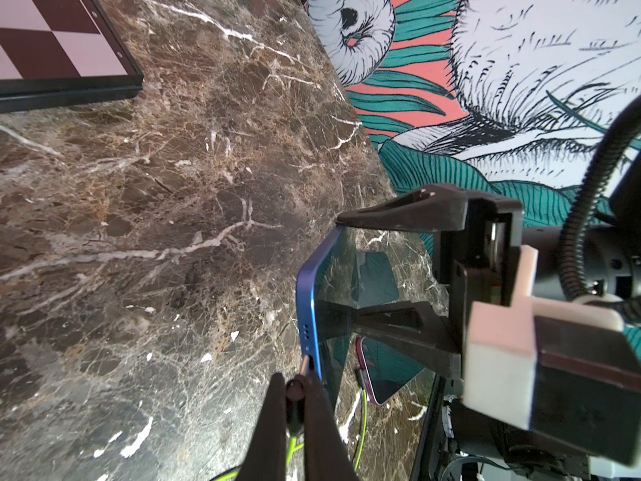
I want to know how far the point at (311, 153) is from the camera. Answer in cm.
The point at (311, 153) sits about 39.4 cm away.
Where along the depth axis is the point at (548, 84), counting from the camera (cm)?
It's 47.5 cm away.
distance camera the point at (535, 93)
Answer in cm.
48.7 cm, roughly.
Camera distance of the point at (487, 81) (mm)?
The camera is 512 mm from the point at (487, 81).
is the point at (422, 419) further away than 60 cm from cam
no
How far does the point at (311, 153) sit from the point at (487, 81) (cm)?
Approximately 36.9 cm.
